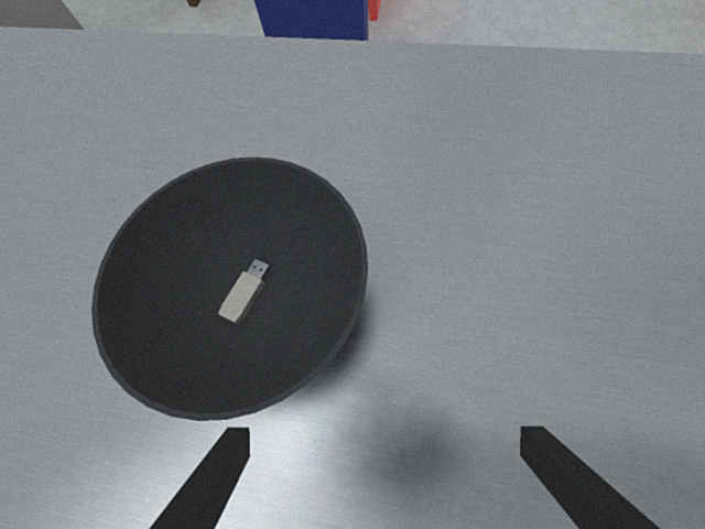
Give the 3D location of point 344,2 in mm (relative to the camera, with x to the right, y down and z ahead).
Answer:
(-30, -938, 1140)

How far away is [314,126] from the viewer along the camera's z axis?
0.29 meters

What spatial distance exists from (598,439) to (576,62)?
0.32 meters

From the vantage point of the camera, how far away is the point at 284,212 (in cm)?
22.9

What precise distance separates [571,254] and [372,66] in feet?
0.81

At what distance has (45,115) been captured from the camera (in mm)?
317

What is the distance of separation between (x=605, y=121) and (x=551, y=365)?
21.7 cm

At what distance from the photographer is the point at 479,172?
25.9cm

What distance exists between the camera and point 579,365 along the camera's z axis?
20.0 centimetres

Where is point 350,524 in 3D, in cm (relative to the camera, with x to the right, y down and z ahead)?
(-0.1, 14.4, 17.7)

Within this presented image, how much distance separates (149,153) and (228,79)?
0.11 m

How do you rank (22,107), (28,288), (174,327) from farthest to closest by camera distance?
(22,107)
(28,288)
(174,327)

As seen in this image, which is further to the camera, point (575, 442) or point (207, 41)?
point (207, 41)

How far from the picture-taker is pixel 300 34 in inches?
49.95

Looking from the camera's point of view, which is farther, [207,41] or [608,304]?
[207,41]

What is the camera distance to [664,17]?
1570 mm

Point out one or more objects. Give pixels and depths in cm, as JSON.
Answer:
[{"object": "plug", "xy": [245, 292], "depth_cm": 22.0}, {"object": "bowl", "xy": [198, 268], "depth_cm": 22.8}]

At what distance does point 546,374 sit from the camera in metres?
0.20
